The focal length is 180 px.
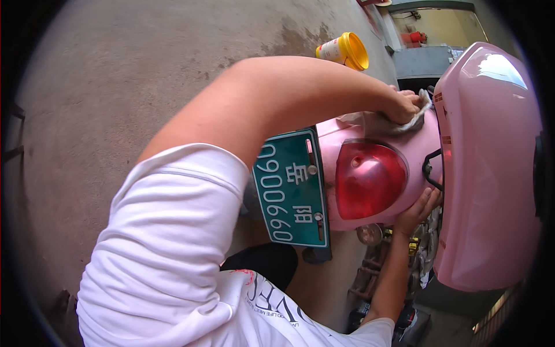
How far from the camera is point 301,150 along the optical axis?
0.26m

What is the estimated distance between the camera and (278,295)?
0.25m

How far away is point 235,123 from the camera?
0.10 meters

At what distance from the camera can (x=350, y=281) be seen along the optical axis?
1678 millimetres

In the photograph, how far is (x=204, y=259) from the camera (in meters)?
0.08

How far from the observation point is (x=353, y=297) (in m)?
1.90
